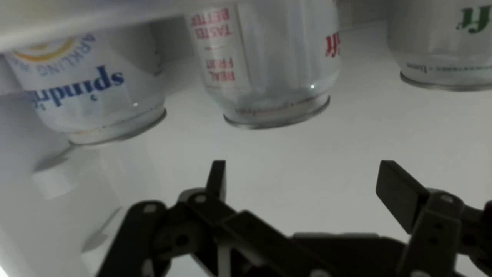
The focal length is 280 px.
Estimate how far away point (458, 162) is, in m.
0.20
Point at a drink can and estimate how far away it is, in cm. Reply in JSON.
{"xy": [267, 41], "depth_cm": 10.0}
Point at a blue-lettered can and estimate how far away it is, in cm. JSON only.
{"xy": [89, 77], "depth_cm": 11.9}
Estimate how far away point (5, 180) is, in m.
0.14
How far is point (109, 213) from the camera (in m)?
0.21
